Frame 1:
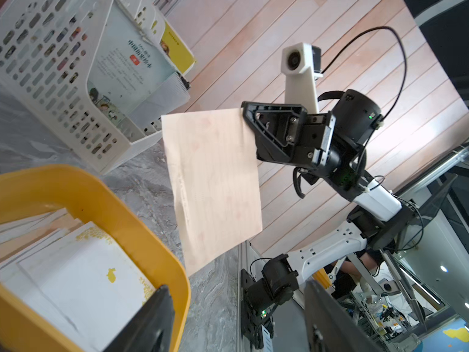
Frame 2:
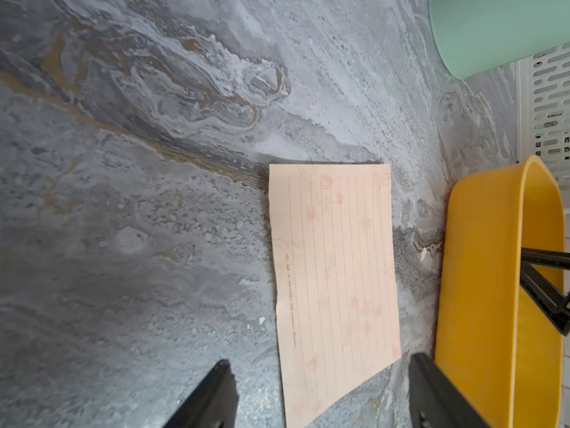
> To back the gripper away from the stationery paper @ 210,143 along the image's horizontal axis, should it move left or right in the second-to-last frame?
Right.
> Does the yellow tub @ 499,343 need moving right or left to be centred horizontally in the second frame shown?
Left.
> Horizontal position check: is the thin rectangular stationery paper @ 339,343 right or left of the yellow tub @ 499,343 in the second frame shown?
Left.
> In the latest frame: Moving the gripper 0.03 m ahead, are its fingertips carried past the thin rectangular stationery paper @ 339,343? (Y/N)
N.
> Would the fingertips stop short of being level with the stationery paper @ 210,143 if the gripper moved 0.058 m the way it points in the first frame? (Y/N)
Y.
